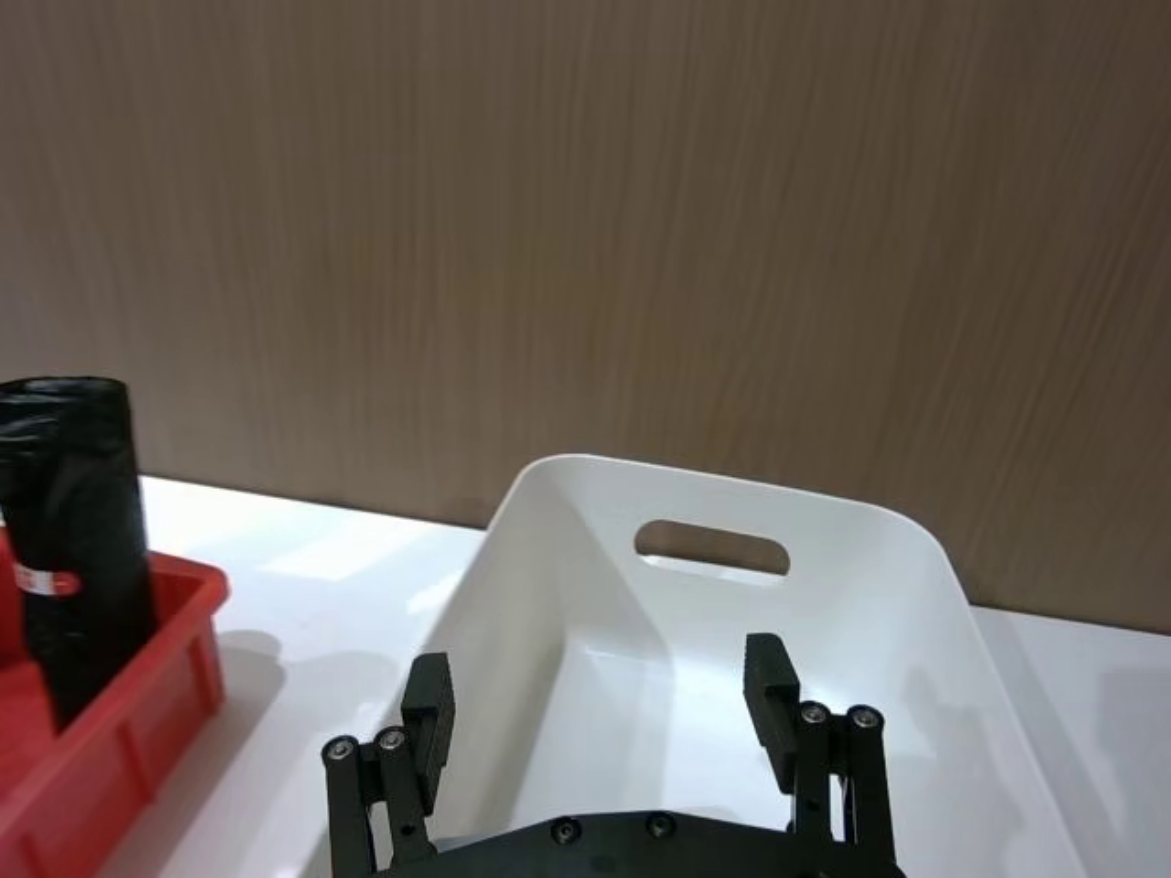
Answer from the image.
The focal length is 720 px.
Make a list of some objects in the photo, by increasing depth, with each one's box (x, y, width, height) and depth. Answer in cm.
1. red plastic basket: [0, 529, 227, 349]; 24.9 cm
2. black plastic bag roll: [0, 377, 156, 349]; 27.1 cm
3. white plastic bin: [428, 455, 657, 423]; 38.0 cm

